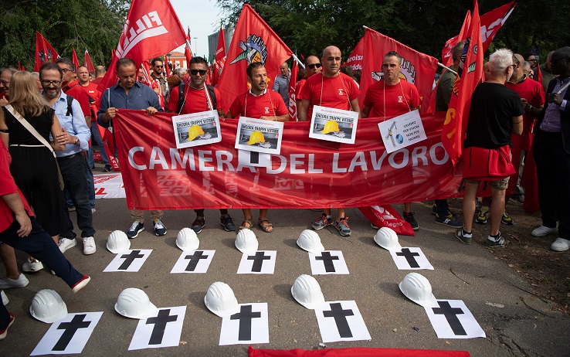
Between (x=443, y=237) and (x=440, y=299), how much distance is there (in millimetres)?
1534

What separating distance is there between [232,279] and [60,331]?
1532 mm

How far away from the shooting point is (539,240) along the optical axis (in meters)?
4.96

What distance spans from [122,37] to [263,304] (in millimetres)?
3861

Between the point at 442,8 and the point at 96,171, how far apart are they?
16.0 meters

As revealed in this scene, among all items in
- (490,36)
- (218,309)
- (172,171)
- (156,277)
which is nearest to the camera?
(218,309)

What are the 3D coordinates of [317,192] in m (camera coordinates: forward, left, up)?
(5.26, -0.43, -0.19)

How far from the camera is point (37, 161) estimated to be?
3.90 metres

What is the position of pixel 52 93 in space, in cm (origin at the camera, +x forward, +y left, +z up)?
(437, 255, 93)

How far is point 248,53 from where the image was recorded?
19.6ft

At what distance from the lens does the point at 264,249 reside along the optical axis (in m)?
4.73

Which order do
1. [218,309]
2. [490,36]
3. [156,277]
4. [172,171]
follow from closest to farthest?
[218,309], [156,277], [172,171], [490,36]

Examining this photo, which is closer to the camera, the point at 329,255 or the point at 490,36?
the point at 329,255

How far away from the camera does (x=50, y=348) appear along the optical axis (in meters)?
3.04

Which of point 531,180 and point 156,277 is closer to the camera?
point 156,277

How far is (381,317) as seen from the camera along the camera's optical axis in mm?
3363

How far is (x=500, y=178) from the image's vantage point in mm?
4461

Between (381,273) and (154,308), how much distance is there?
2.23m

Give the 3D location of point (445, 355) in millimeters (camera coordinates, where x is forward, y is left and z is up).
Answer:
(2836, -1139, -1259)

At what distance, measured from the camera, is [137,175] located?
5.12 metres

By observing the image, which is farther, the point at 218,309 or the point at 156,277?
the point at 156,277

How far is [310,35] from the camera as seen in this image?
67.7 ft

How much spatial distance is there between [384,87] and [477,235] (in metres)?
2.23
